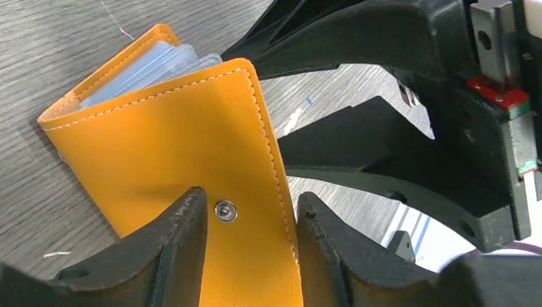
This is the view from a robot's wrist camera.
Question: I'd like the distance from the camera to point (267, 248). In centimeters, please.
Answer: 15.1 centimeters

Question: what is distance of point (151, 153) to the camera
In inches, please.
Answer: 5.5 inches

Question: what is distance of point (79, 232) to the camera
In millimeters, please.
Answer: 153 millimeters

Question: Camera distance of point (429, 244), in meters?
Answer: 0.469 meters

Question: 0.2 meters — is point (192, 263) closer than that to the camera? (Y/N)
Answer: Y

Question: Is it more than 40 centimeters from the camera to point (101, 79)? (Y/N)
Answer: N

